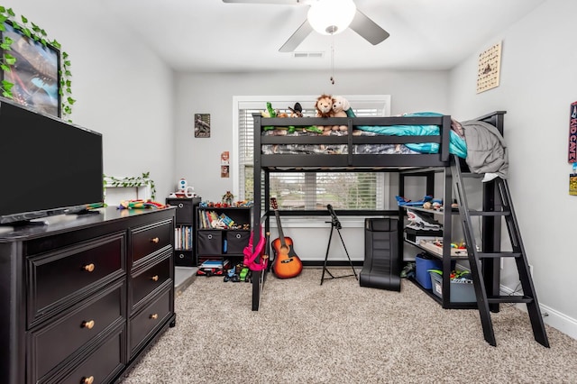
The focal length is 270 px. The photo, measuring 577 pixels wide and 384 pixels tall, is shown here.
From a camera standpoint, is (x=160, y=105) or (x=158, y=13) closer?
(x=158, y=13)

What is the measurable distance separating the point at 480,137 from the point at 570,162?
56 centimetres

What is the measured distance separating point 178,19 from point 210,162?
159 cm

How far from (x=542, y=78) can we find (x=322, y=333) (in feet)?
8.34

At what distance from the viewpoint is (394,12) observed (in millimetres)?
2229

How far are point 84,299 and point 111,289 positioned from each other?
159mm

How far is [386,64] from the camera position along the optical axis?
10.5 ft

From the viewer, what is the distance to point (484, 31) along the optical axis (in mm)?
2486

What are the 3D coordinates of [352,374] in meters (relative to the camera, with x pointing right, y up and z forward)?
(0.35, -1.00, 1.48)

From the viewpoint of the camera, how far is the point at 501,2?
2098 millimetres

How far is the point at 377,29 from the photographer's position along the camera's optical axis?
1.99 meters

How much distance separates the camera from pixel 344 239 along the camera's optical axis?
346cm

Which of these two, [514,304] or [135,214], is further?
[514,304]

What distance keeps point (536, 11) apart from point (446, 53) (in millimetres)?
841

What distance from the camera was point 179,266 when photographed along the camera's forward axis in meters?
3.16

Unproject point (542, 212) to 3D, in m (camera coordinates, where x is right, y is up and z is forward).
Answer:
(1.96, -0.16, 2.08)

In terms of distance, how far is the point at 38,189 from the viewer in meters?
1.17

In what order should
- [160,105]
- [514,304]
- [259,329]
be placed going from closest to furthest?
1. [259,329]
2. [514,304]
3. [160,105]

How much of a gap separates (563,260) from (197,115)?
12.4 ft

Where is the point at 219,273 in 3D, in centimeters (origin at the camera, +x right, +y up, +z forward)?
(-78, -93, 307)

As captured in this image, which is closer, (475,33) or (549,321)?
(549,321)

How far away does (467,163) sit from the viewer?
219cm

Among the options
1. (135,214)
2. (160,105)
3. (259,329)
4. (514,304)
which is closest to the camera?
(135,214)
